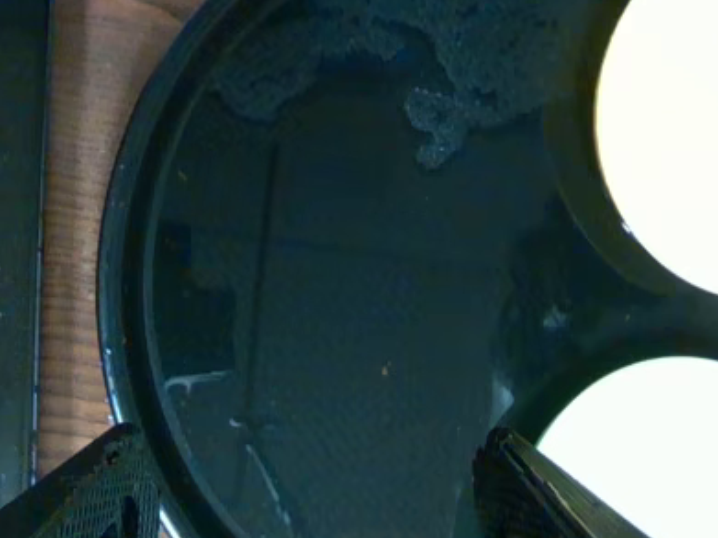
Query: I'm checking: point x=259, y=202 further than 12 cm from the camera?
Options: Yes | No
Result: Yes
Query: I'm wondering how far point x=259, y=202 is from point x=682, y=32.
Options: 42.8 cm | 21.7 cm
Result: 21.7 cm
Query: Tell me how far into the scene point x=204, y=237 sits, measured from the camera.
Options: 8.2 cm | 24.3 cm | 14.1 cm
Result: 24.3 cm
Query: For this image, determine the depth of point x=500, y=415.
Options: 29.2 cm | 60.8 cm | 14.1 cm | 126.6 cm
Result: 29.2 cm
Query: In this photo, does point x=663, y=114 lie less than 20 cm from the point the shot was taken from?
Options: No | Yes
Result: No
Query: Estimate the distance that separates point x=663, y=114 and point x=469, y=368.
Options: 4.9 cm | 8.8 cm | 15.5 cm
Result: 15.5 cm
Query: I want to know how far point x=682, y=32 is from the camera.
Options: 122.3 cm | 59.6 cm | 29.1 cm | 14.2 cm
Result: 29.1 cm
Query: Say the depth of point x=469, y=368.
Options: 52.4 cm | 28.6 cm
Result: 28.6 cm
